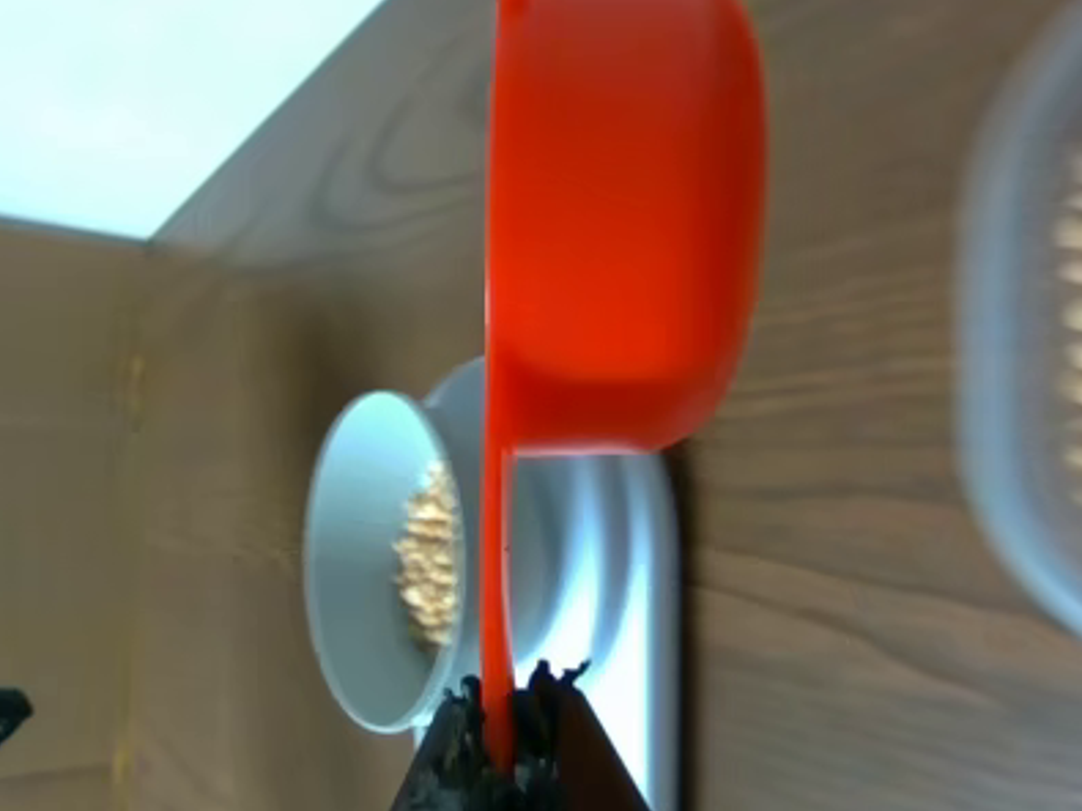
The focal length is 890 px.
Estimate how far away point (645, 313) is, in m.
0.095
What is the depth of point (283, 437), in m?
0.638
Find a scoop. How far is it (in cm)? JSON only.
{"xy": [625, 78], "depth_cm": 9.2}
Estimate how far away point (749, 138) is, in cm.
9.5
